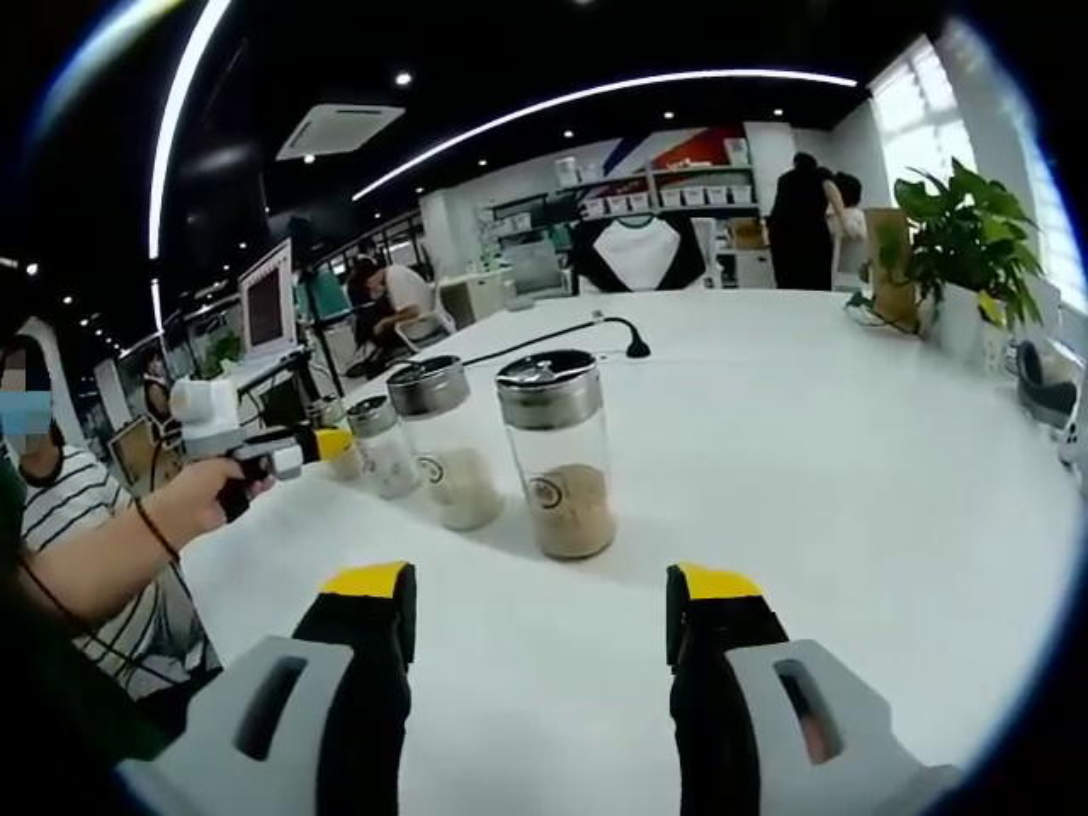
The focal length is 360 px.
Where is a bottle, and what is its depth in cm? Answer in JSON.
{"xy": [549, 391], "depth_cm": 16.2}
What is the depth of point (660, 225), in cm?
112.8
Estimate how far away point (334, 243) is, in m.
1.619
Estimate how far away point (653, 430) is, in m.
0.330
